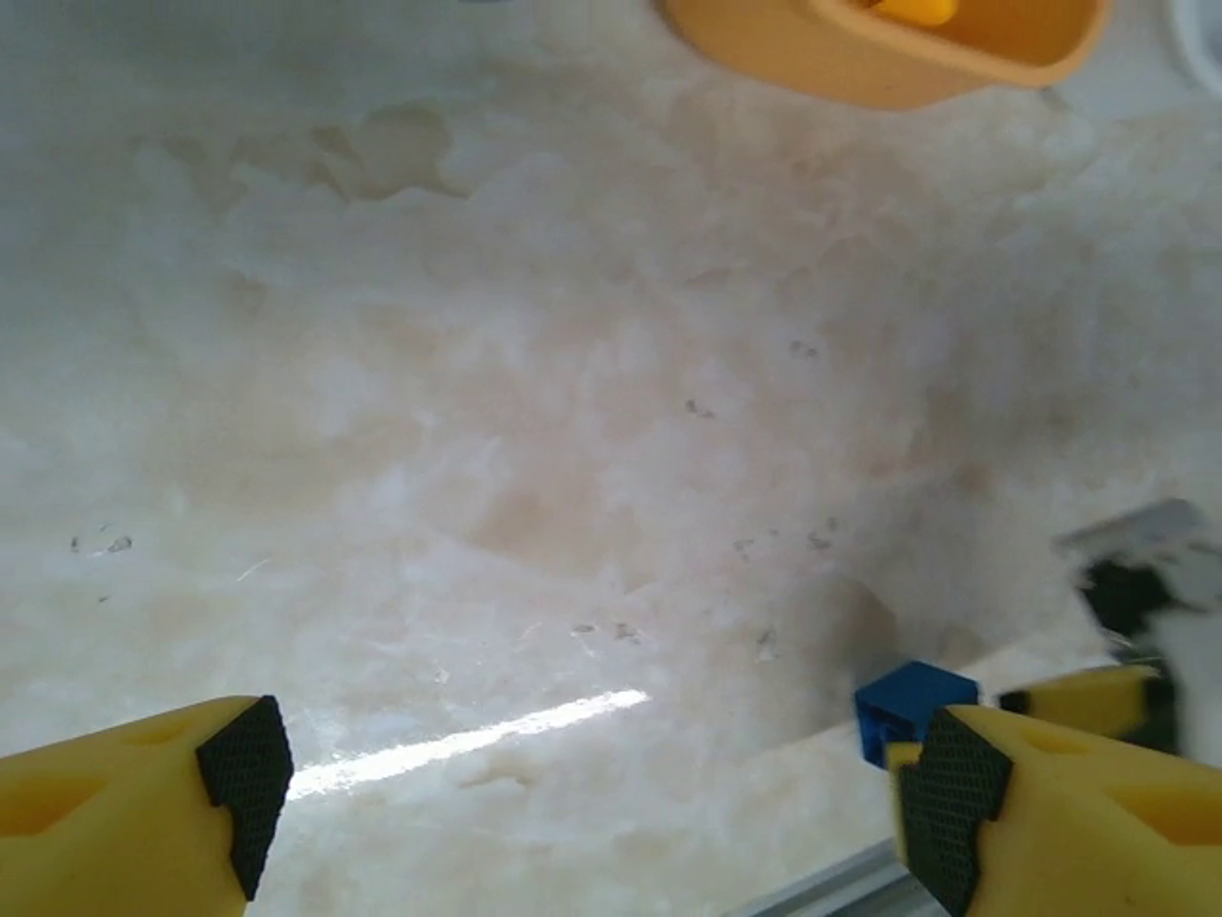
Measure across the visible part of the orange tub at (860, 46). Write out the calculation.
Actual size ≈ 12.8 cm
Edge pixels: (701, 55), (1085, 55)
Apparent size = 1085 - 701 = 384 px
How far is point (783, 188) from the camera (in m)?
0.278
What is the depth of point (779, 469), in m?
0.286
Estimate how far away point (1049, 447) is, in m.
0.362
